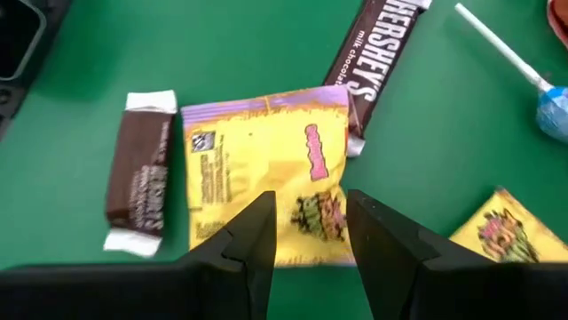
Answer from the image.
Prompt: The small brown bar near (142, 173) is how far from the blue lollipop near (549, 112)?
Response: Around 6.9 in

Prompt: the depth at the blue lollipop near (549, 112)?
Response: Around 4.5 in

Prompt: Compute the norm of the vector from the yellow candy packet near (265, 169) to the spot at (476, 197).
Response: Around 3.6 in

